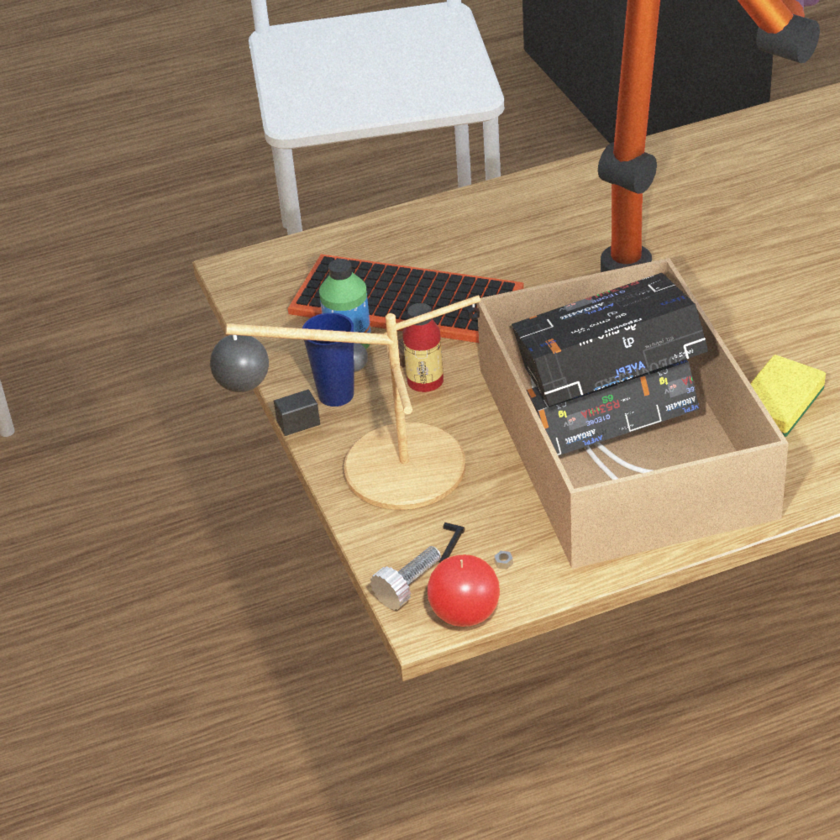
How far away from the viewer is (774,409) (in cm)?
223.1

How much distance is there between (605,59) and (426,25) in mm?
530

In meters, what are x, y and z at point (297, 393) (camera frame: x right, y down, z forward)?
(-0.156, -0.034, 2.299)

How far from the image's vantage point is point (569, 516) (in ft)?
6.69

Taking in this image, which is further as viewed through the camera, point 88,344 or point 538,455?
point 88,344

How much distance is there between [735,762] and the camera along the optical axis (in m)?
2.67

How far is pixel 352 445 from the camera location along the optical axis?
7.459 ft

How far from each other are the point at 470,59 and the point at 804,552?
1.12m

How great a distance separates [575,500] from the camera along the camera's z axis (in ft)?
6.61

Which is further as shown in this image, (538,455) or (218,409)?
(218,409)

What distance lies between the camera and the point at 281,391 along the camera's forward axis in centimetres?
236.4

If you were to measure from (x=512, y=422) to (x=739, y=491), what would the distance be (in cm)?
31.0

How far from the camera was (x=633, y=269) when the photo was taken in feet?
7.60

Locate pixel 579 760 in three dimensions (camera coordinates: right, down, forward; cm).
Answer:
(23.9, 51.1, 269.6)

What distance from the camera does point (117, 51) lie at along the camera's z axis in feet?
14.53

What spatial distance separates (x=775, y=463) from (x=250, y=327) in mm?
621
